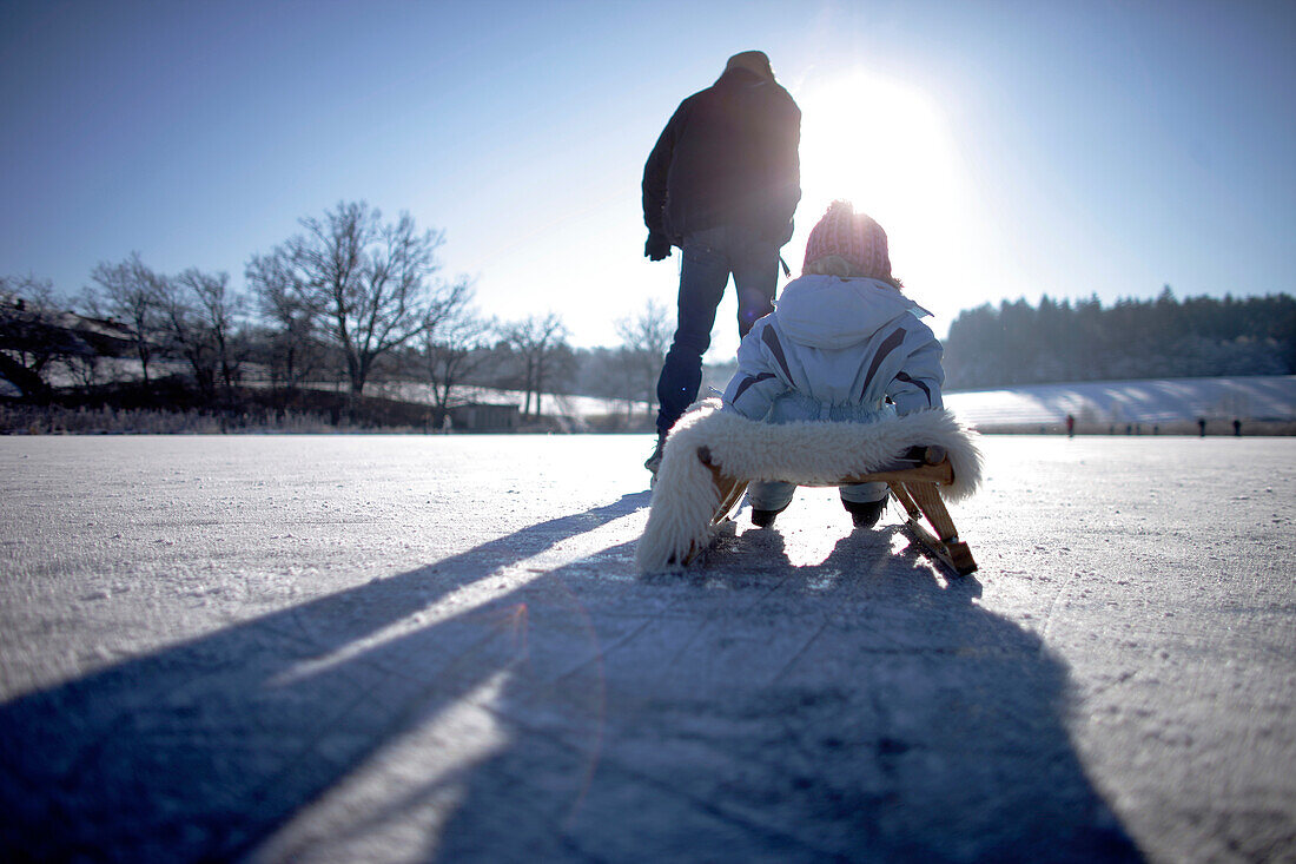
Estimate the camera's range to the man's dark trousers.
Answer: 226 centimeters
